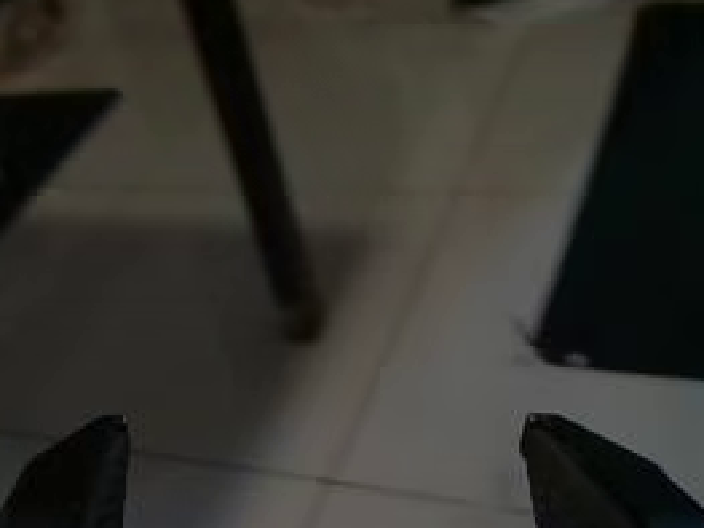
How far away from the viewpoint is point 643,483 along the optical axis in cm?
9.4

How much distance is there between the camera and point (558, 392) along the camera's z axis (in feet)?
3.79

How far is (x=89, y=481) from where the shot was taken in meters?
0.10

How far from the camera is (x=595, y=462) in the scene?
10.2 cm

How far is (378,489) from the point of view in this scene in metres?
1.10
